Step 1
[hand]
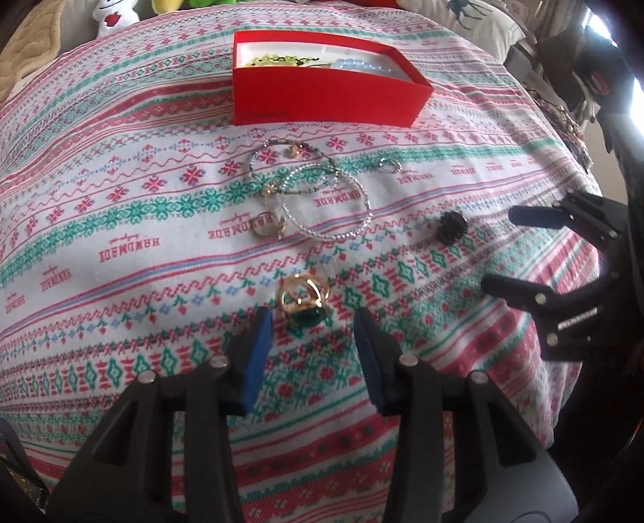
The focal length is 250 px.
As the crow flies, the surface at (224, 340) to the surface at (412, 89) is 9.5 inches.
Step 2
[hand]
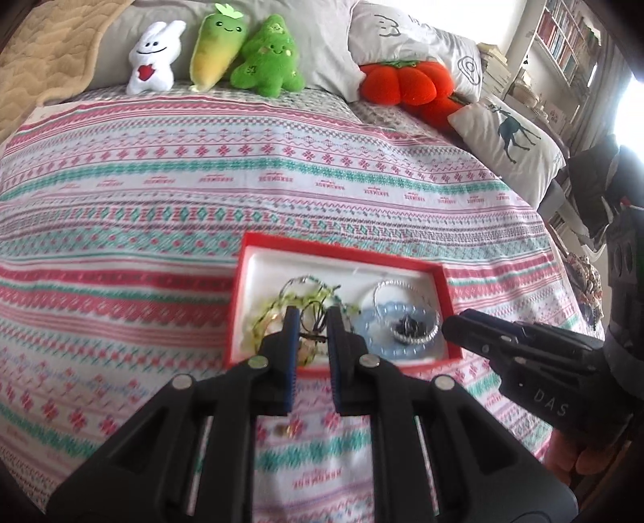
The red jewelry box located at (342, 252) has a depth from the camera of 7.6 inches.
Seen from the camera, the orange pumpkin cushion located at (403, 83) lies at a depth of 22.2 inches.
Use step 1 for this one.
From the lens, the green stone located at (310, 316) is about 4.7 inches away.
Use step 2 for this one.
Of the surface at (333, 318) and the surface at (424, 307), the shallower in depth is the surface at (333, 318).
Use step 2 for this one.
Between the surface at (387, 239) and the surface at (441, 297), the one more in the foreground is the surface at (441, 297).
